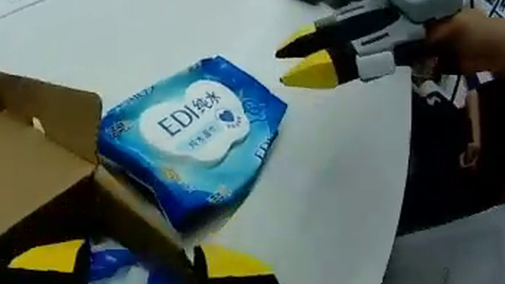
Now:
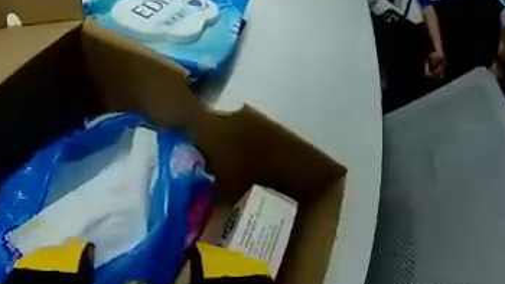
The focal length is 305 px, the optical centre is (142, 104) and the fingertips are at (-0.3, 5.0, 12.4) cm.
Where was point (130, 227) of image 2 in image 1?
out of view
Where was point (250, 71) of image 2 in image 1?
[263, 203]
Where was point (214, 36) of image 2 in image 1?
[237, 160]
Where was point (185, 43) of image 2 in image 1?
[205, 168]
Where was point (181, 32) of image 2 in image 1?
[203, 156]
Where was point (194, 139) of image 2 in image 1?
[182, 282]
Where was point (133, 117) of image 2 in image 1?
[131, 256]
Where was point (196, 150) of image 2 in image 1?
out of view
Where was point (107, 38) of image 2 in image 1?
[115, 192]
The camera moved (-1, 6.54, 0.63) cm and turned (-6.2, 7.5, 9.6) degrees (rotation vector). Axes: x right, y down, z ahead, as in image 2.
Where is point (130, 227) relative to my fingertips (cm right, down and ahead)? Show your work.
In image 1: out of view, so can't triangulate
Depth by eye ≈ 12.2 cm
Right of the camera ≈ -0.5 cm
Down from the camera ≈ 5.2 cm
Offset = (right, down, depth) - fingertips = (-0.5, 5.2, 12.2) - (-0.3, 5.0, 12.4) = (-0.2, 0.2, -0.2) cm
Between the fingers? yes
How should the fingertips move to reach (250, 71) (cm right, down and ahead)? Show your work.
In image 1: (263, 203)
Lens distortion: too large to triangulate
Depth by eye ≈ 27.6 cm
Right of the camera ≈ 10.2 cm
Down from the camera ≈ -3.2 cm
Offset = (right, down, depth) - fingertips = (10.2, -3.2, 27.6) - (-0.3, 5.0, 12.4) = (10.5, -8.2, 15.2) cm
Between the fingers? no
